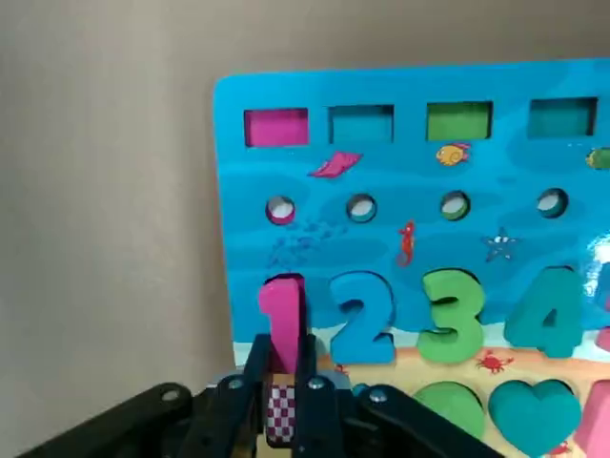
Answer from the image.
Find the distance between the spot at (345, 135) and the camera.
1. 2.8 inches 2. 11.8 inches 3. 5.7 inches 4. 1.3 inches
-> 3
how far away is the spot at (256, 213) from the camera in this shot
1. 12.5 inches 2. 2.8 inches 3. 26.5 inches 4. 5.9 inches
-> 4
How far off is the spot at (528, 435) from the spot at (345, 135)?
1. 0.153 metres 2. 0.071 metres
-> 1
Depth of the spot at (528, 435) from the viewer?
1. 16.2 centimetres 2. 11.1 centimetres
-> 1
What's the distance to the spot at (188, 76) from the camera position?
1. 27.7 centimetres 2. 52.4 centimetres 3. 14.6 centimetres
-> 3
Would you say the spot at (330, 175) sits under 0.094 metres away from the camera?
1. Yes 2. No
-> 2
